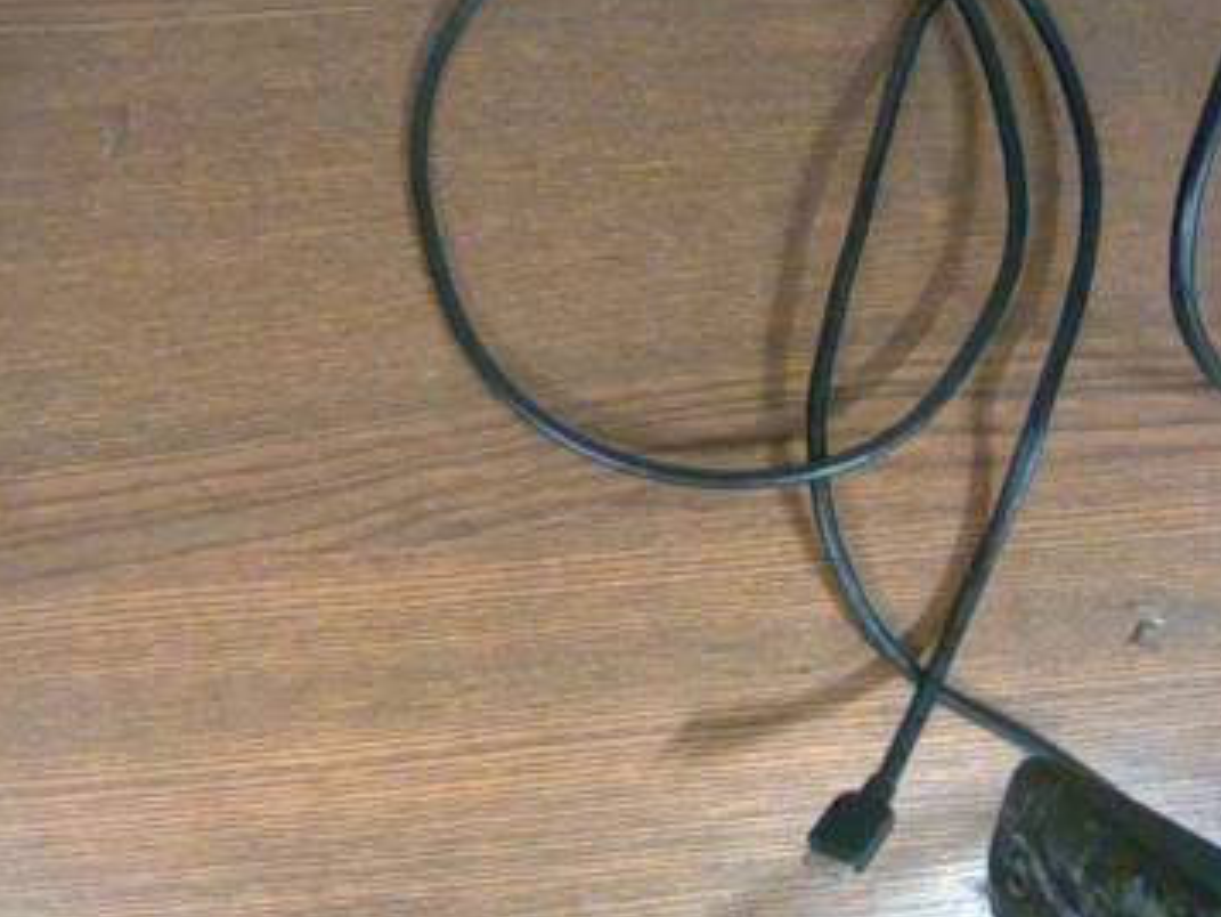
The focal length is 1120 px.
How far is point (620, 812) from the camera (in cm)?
31.9
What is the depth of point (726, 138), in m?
0.350
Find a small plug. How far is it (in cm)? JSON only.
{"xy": [849, 829], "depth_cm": 31.6}
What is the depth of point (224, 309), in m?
0.340
